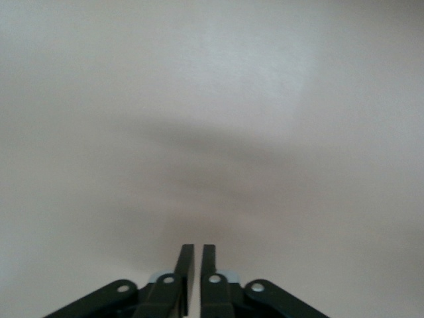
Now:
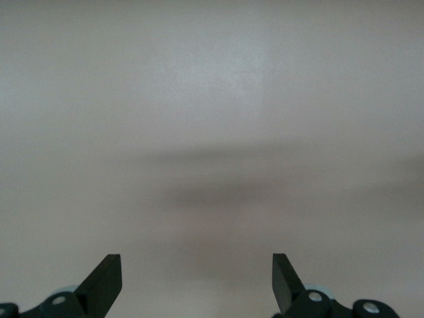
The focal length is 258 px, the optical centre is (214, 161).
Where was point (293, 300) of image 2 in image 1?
on the gripper
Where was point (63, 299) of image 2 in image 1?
on the gripper
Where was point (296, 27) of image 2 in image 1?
[359, 39]
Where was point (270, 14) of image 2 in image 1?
[335, 16]
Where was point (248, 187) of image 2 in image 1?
[249, 198]
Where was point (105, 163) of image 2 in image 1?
[100, 126]
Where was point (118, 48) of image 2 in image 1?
[152, 1]
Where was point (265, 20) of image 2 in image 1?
[327, 20]
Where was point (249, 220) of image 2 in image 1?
[238, 234]
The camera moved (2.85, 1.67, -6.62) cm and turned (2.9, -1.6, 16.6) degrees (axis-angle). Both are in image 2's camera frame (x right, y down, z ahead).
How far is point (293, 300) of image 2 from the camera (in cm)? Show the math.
In image 1: it moves with the camera, so can't triangulate
Depth: about 11.2 cm
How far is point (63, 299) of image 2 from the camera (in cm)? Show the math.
In image 1: it moves with the camera, so can't triangulate
Depth: about 10.4 cm
